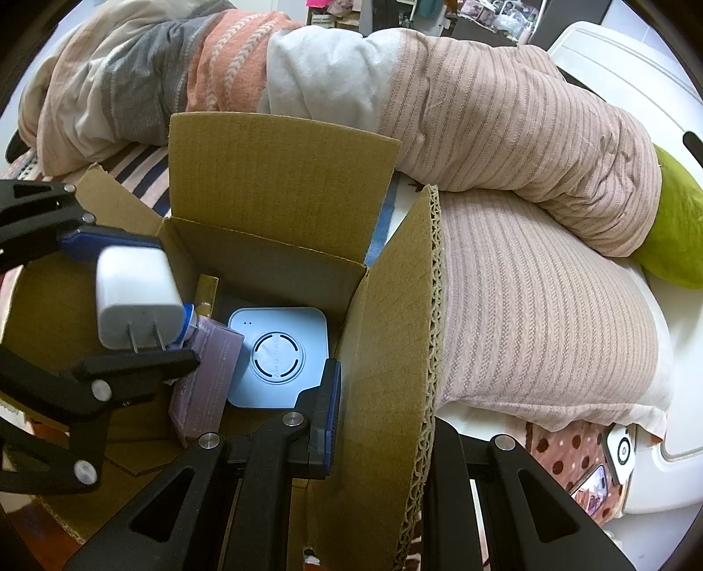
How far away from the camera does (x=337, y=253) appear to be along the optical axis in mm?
151

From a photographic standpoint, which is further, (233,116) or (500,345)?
(500,345)

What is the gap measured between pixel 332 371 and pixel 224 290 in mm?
147

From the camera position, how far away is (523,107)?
0.564 ft

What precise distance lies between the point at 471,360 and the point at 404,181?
0.274m

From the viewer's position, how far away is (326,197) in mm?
130

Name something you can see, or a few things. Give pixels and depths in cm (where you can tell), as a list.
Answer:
- purple carton (207,378): 16.2 cm
- phone (591,488)
- green plush (677,246)

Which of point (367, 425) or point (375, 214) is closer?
point (367, 425)

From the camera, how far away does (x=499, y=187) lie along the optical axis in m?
0.260

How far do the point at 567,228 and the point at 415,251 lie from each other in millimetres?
344

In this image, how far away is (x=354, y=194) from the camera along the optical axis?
127 millimetres

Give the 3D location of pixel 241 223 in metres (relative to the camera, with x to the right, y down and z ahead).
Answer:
(-0.064, -0.045, 0.147)

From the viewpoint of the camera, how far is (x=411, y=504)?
4.9cm

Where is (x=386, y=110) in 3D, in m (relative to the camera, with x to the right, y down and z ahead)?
(0.036, -0.186, 0.219)

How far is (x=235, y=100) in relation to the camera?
24.2 centimetres

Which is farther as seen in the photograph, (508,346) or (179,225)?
(508,346)

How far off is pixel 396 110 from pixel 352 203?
0.169m

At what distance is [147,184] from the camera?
0.286 metres
